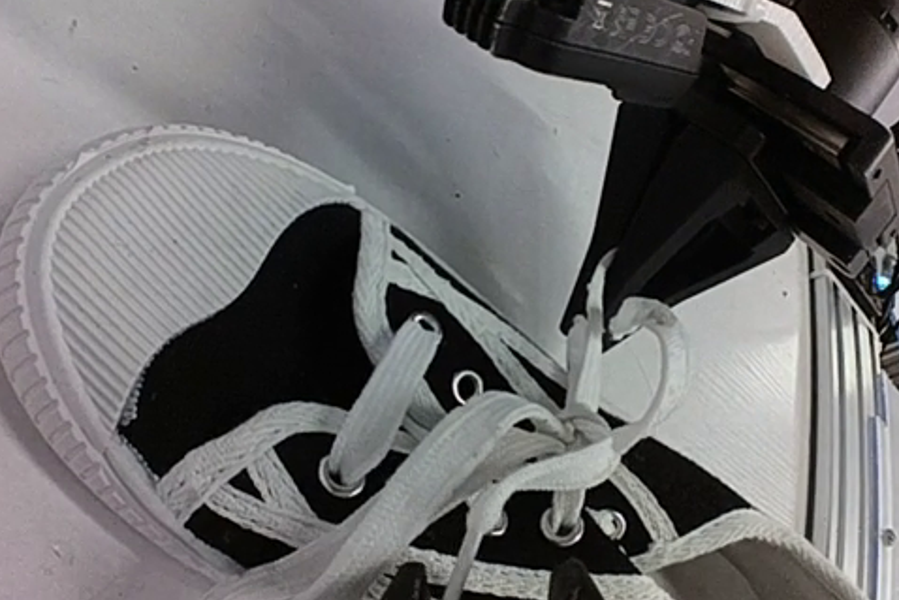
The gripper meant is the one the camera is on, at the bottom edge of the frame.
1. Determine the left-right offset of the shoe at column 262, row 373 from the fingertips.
4.4 centimetres to the left
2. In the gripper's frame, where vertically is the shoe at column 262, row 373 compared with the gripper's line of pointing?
2.0 centimetres up
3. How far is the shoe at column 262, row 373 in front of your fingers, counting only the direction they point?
2.9 centimetres
